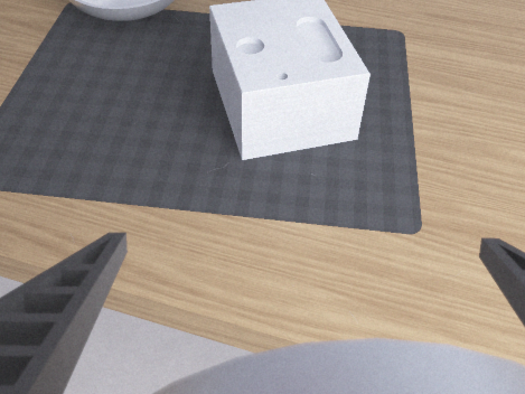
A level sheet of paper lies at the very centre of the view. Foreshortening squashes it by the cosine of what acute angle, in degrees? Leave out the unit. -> 39
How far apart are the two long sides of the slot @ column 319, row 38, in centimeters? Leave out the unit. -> 2
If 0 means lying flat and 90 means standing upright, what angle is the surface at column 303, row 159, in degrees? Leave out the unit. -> 0
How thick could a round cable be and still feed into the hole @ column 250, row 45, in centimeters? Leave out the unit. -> 2
